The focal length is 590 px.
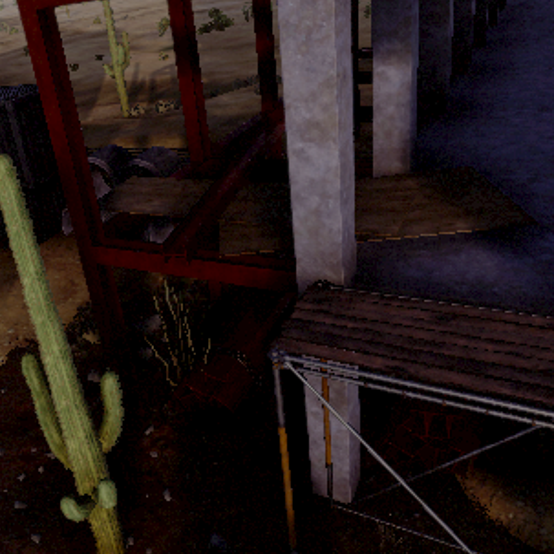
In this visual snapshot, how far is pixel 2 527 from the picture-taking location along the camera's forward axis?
9126 millimetres

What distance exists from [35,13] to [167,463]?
25.2 ft

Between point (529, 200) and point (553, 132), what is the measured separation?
134 inches

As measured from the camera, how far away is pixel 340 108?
22.0ft

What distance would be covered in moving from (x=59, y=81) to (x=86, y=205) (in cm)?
203

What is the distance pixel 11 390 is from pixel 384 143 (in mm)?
9357

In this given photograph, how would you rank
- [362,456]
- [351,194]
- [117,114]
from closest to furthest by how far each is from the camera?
1. [351,194]
2. [362,456]
3. [117,114]

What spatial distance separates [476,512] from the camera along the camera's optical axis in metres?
9.57

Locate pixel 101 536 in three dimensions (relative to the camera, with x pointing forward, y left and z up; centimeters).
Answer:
(845, 261, -378)

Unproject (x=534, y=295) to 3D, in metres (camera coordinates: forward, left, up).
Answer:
(7.55, -2.86, -0.17)

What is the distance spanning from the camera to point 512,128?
12.9 m

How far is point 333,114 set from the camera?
6.63 metres

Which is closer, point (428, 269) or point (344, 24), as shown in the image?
point (344, 24)

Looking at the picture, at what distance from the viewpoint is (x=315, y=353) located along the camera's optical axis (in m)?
6.34

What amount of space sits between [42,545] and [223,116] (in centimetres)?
2388

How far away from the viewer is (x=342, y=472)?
938 centimetres

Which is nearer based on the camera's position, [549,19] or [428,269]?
[428,269]

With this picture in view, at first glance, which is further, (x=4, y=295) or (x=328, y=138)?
(x=4, y=295)

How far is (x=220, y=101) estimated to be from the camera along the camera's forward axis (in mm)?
34356

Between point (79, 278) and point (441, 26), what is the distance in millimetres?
10819

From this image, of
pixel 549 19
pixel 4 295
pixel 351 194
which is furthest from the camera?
pixel 549 19

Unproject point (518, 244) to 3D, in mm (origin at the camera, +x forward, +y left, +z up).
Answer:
(8648, -3097, 487)

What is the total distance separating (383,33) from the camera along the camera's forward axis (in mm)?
9850
